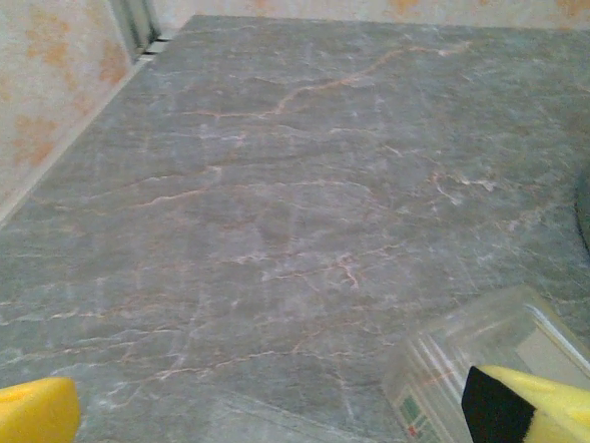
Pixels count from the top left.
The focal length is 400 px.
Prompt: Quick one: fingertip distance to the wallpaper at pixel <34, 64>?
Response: 0.381 meters.

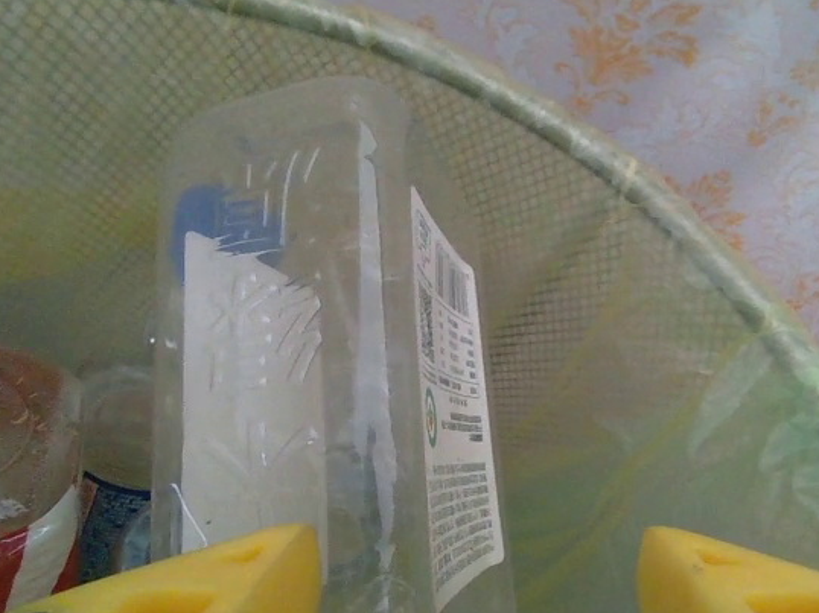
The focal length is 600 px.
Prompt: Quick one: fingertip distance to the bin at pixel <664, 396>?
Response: 0.080 meters.

